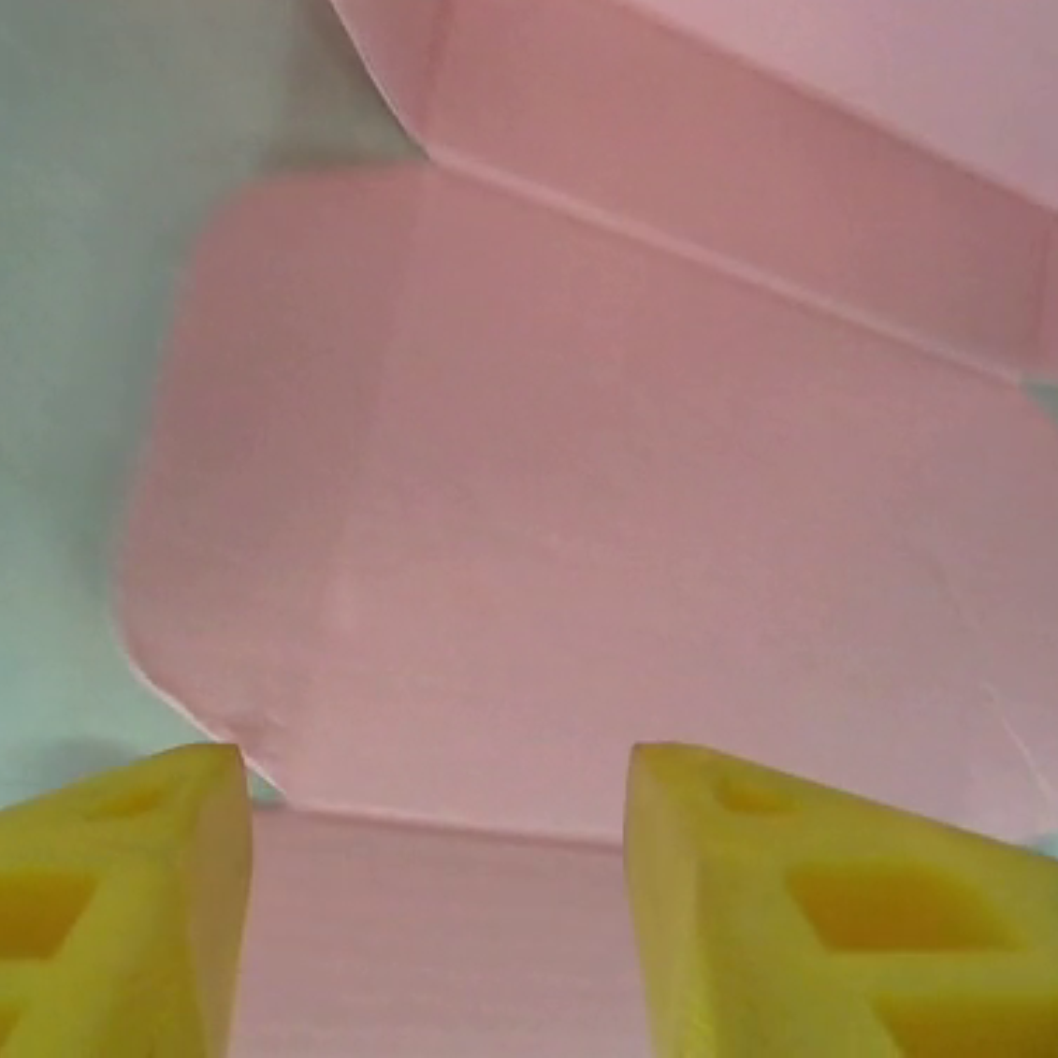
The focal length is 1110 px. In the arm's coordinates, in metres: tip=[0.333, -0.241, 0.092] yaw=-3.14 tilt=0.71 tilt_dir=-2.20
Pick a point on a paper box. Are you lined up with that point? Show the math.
Paper box: pixel (638, 529)
Spot straight below the gripper: (205, 681)
Offset right in the image ≈ 0.074 m
Offset up in the image ≈ 0.020 m
Image right, in the arm's axes = (cos(yaw), sin(yaw)) = (cos(-3.14), sin(-3.14)) = (-1.000, -0.002)
Image up, in the arm's axes = (-sin(yaw), cos(yaw)) = (0.002, -1.000)
Move = offset right × image right + offset up × image up = 0.074 × (-1.000, -0.002) + 0.020 × (0.002, -1.000) = (-0.074, -0.020) m
Goal = tip + move = (0.333, -0.241) + (-0.074, -0.020) = (0.259, -0.261) m
Length of the move = √((-0.074)² + (-0.020)²) = 0.077 m
Lined up (within 0.02 m)? 0.077 ≥ 0.02, so no
